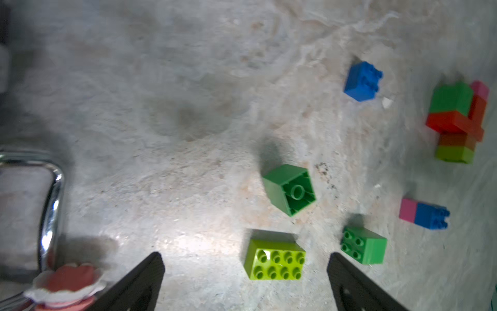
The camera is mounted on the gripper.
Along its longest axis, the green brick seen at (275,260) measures 0.065 meters.
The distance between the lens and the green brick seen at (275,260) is 0.186 meters.
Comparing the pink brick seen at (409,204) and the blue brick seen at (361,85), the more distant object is the pink brick.
